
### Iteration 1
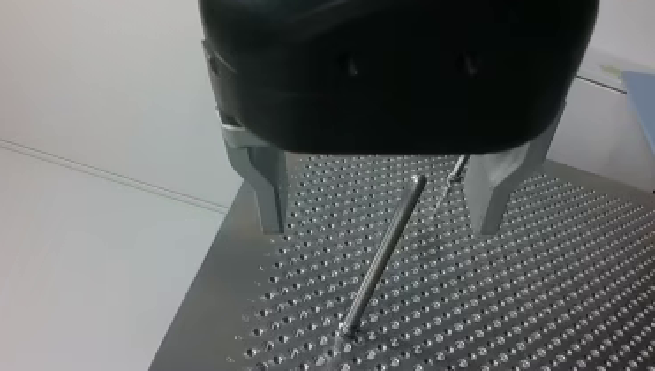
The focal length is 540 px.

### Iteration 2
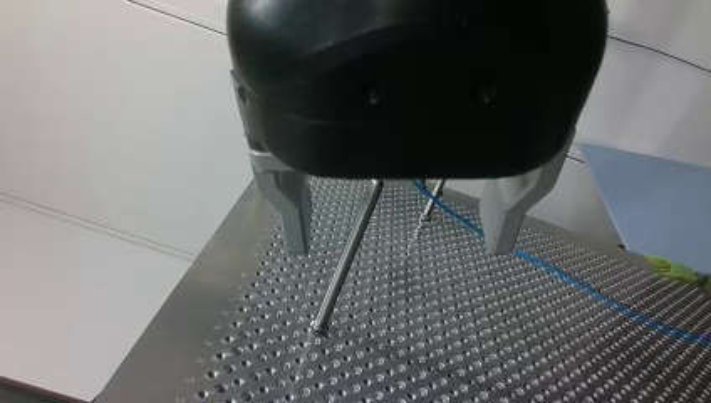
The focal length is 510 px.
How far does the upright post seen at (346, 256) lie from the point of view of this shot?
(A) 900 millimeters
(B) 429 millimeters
(B)
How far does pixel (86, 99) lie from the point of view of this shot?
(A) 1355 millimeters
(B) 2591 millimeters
(A)
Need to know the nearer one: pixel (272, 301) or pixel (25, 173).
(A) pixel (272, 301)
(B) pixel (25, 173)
(A)
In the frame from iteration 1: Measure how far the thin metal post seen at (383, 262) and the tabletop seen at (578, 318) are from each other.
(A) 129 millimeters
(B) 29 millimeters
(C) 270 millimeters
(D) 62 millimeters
(C)
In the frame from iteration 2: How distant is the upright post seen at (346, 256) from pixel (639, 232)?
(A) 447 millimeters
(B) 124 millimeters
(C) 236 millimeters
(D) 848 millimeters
(D)
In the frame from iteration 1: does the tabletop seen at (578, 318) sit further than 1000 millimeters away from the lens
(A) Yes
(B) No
(B)
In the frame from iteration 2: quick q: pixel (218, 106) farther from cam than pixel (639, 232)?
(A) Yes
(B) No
(A)
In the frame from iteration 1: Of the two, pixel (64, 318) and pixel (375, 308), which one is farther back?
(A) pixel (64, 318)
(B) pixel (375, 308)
(A)
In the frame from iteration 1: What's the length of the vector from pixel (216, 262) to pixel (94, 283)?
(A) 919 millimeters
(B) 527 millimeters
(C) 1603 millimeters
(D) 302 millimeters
(A)
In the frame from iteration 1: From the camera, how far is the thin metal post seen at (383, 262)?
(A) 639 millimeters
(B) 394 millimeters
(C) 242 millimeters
(B)
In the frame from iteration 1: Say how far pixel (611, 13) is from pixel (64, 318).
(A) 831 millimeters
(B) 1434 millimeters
(B)
